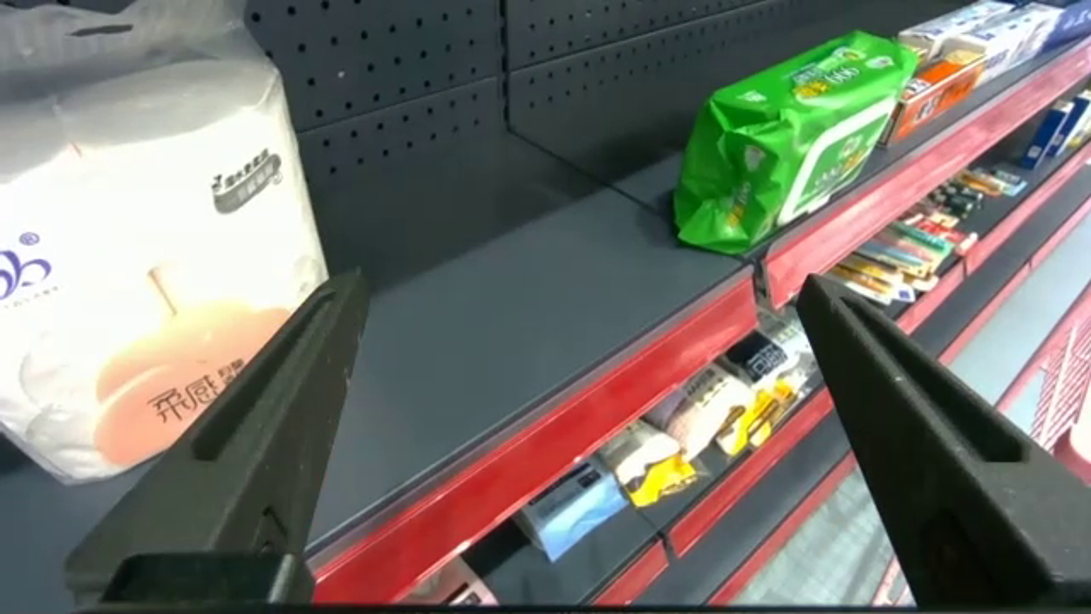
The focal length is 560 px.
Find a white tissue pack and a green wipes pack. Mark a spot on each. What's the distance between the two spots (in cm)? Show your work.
White tissue pack: at (164, 265), depth: about 25.3 cm
Green wipes pack: at (790, 127), depth: about 33.8 cm
Difference in the image plane: about 33.7 cm
Depth difference = 33.8 - 25.3 = 8.5 cm
Distance = sqrt(difference in the image plane^2 + depth difference^2) = sqrt(33.7^2 + 8.5^2) = 34.8 cm
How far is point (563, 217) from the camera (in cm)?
45.3
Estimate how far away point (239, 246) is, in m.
0.269
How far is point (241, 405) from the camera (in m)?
0.089
